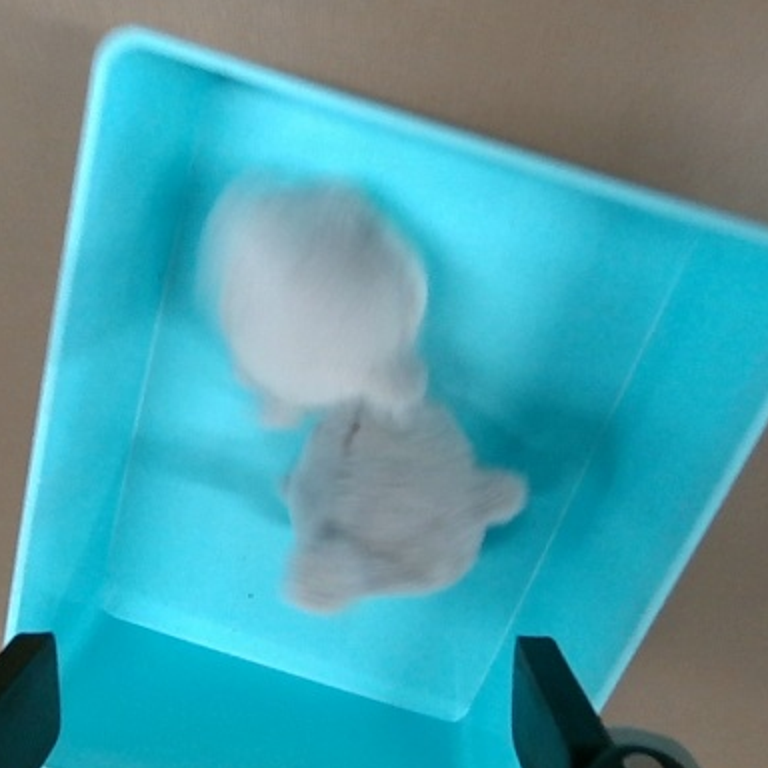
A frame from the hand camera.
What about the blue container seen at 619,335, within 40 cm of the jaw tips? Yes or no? yes
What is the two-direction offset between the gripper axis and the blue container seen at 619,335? right by 13.8 cm, up by 7.0 cm
